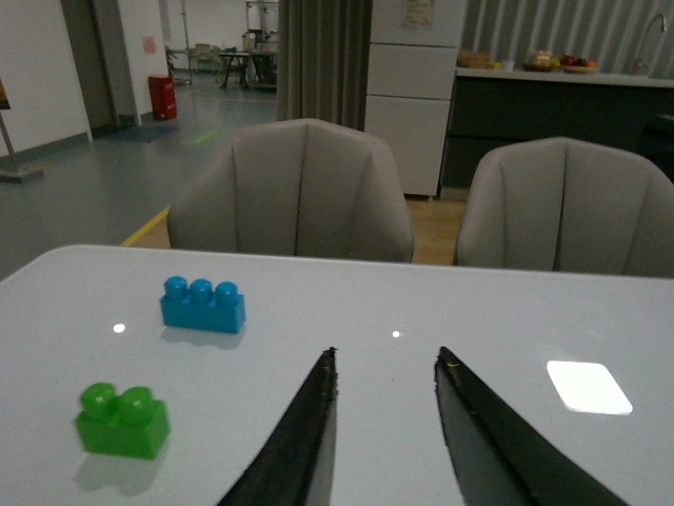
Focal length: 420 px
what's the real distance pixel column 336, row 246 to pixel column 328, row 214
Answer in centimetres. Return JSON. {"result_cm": 6.7}
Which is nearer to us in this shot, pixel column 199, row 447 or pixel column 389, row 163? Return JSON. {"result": "pixel column 199, row 447"}
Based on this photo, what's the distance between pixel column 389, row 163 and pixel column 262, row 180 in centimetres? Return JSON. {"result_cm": 26.4}
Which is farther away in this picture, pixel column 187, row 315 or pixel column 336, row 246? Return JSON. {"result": "pixel column 336, row 246"}
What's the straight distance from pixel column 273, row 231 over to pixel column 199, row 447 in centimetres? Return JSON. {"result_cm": 56.9}
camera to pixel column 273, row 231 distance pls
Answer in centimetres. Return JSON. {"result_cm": 89.5}
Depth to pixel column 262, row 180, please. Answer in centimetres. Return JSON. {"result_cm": 87.5}
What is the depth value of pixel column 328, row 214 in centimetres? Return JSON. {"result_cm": 86.2}
